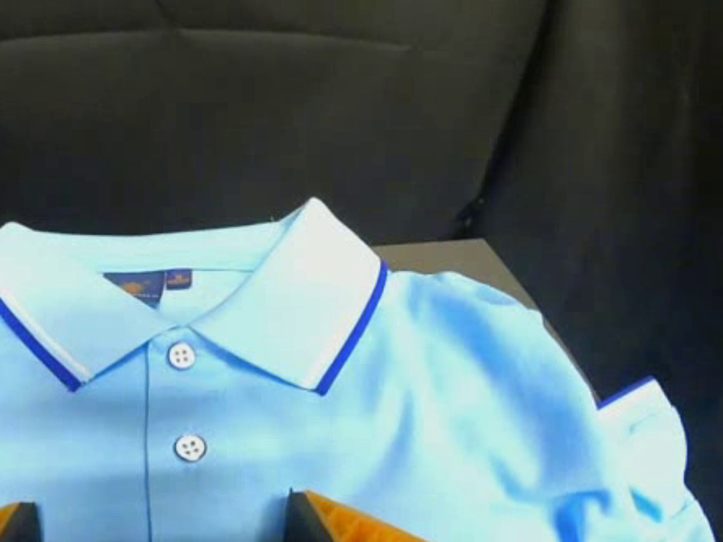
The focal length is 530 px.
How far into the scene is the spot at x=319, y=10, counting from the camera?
55.8 cm

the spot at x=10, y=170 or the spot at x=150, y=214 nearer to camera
the spot at x=10, y=170

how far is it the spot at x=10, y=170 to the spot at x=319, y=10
43.2 cm

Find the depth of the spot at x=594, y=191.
66.7 cm

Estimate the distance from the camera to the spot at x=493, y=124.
77.5 cm

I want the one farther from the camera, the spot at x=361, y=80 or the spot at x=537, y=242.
the spot at x=537, y=242

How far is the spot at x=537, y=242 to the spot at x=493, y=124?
21.0 cm

